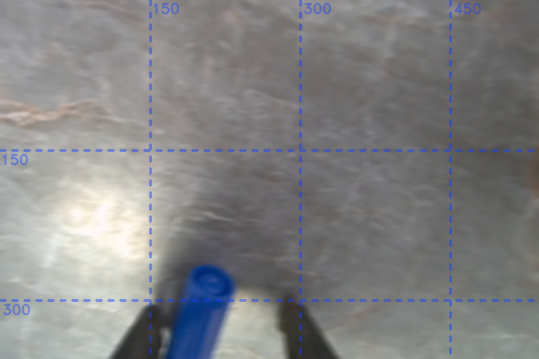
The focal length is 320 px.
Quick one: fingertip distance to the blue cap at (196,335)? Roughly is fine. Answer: about 1 cm
